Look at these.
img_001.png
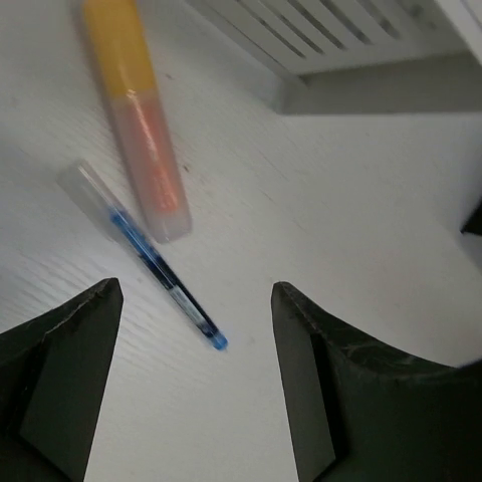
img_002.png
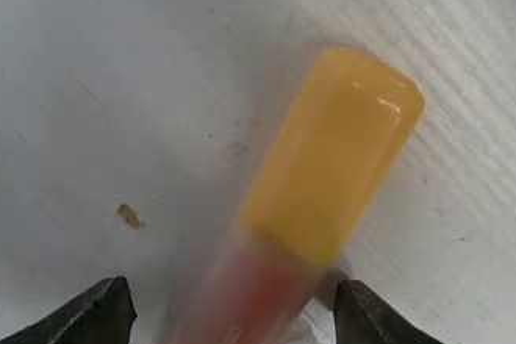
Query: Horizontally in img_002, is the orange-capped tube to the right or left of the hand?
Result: Right.
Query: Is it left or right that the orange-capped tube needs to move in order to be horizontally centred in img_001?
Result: Right.
